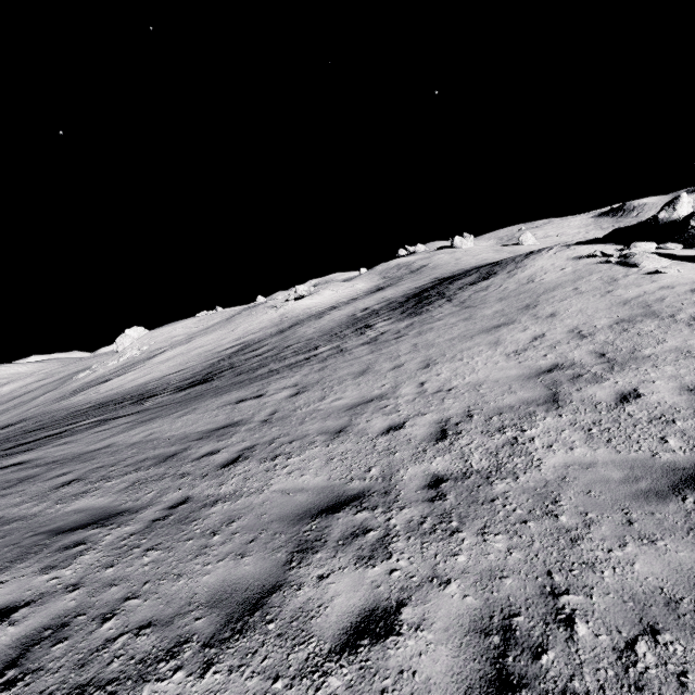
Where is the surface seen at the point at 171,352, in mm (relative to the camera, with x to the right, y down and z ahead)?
(-20582, 570, 40531)

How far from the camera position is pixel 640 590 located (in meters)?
2.75

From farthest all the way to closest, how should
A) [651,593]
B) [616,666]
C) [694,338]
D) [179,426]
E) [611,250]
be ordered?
[611,250] → [179,426] → [694,338] → [651,593] → [616,666]

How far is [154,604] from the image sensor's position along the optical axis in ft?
11.5

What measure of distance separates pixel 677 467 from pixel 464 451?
251cm

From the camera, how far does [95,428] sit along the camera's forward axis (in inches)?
544

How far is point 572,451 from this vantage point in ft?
16.3

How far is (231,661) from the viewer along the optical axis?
2.73 meters

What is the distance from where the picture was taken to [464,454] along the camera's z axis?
5414 mm

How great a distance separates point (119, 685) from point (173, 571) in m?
1.30

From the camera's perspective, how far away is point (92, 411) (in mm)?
20344

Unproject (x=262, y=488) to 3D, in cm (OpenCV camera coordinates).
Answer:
(-140, 230, 569)

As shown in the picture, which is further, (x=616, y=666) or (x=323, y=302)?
(x=323, y=302)

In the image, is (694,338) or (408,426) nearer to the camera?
(408,426)

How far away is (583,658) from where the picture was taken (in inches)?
92.3

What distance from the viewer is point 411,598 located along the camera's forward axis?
10.1ft

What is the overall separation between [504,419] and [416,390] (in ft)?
8.79

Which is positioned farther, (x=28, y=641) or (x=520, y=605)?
(x=28, y=641)

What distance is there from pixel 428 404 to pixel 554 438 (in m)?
2.68

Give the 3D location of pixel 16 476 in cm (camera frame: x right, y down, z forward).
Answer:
(-891, 347, 936)

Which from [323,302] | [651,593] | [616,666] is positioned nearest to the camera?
[616,666]

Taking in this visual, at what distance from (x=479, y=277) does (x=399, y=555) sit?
21.0 m

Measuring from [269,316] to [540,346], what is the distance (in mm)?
36814
